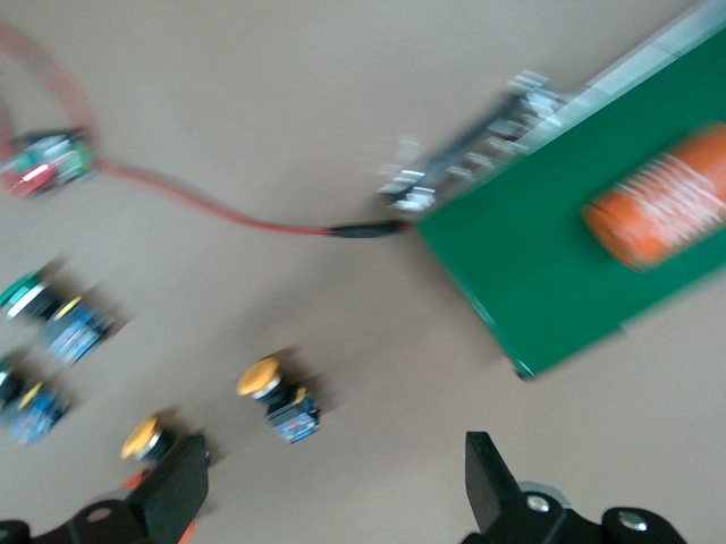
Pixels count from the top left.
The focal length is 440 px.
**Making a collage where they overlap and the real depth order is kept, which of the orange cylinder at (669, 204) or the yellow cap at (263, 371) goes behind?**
The yellow cap

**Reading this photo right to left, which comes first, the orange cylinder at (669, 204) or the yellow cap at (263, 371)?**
The orange cylinder

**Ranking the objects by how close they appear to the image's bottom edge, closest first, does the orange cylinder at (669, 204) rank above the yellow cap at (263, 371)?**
No

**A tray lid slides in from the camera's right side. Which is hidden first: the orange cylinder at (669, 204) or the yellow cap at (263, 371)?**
The orange cylinder

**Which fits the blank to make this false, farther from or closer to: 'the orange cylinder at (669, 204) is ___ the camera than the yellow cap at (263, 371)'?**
Farther from

